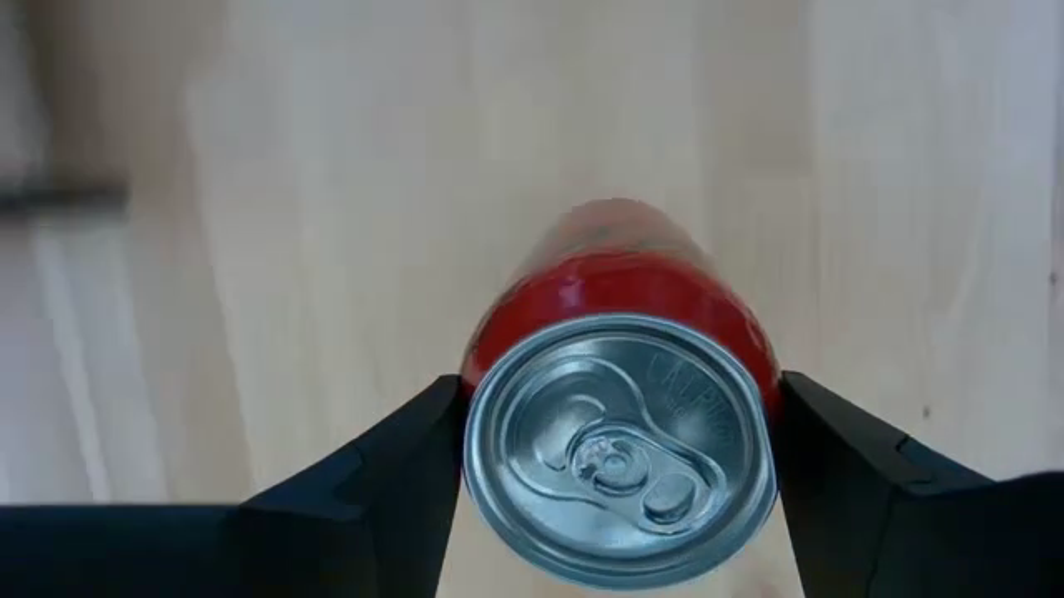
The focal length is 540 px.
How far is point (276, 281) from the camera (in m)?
0.26
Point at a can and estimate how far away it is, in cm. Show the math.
Pixel: (622, 371)
Opposite edges: (470, 399), (779, 389)
Apparent span = √((779 − 470)² + (399 − 389)²) = 309 px
Actual span ≈ 5.2 cm
Depth = focal length × actual span / apparent span = 540 × 5.2 / 309 = 9.1 cm
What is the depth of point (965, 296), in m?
0.23
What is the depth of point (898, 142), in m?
0.23
